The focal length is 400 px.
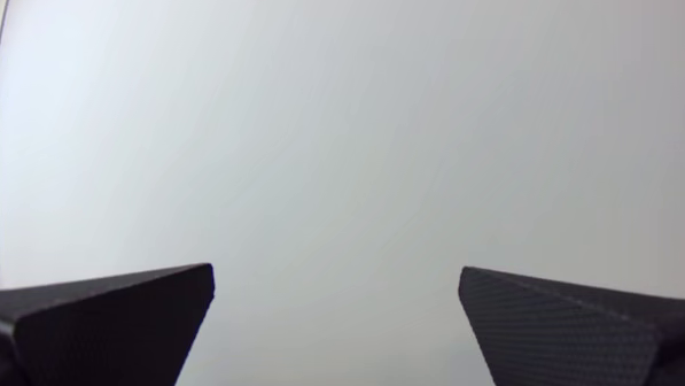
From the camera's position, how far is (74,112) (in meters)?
0.662

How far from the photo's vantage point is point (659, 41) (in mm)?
388

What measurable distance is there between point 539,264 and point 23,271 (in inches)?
44.37

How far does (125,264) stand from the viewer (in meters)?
0.643

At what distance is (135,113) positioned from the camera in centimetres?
61.3

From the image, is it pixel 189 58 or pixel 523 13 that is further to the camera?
pixel 189 58

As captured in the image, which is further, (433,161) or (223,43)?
(223,43)

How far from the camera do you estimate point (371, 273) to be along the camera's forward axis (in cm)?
53.0

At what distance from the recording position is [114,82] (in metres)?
0.625

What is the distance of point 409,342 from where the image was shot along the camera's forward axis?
1.718ft

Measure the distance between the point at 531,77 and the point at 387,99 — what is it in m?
0.194

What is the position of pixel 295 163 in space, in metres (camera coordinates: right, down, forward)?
(-0.065, -0.040, 0.544)

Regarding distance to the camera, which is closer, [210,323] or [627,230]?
[627,230]

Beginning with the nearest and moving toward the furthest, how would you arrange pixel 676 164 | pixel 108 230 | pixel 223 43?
pixel 676 164
pixel 223 43
pixel 108 230

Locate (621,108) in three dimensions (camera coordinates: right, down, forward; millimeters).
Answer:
(370, -107, 419)

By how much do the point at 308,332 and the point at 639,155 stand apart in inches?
21.12

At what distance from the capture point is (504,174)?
47.2cm

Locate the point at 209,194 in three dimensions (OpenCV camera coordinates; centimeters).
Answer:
(-20.5, 0.4, 58.4)

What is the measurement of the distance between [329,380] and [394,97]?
42.8 cm

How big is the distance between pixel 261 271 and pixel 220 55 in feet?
1.099

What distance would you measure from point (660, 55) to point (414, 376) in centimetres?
58.1

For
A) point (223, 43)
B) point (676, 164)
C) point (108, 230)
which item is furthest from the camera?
point (108, 230)

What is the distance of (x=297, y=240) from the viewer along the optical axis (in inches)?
21.77
